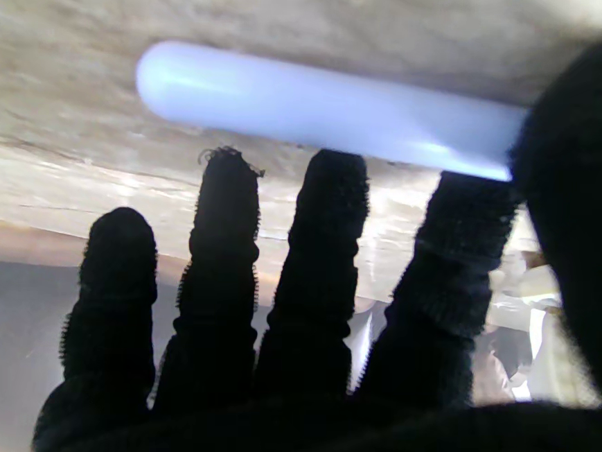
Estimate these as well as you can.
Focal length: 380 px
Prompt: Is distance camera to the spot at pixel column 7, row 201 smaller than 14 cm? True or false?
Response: false

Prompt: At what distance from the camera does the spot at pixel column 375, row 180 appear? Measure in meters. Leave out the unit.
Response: 0.127

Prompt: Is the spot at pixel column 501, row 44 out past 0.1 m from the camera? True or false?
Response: false

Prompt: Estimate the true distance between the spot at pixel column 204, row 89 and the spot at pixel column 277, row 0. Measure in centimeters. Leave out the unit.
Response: 2.0

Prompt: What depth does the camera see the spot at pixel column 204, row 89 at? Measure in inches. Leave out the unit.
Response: 2.7

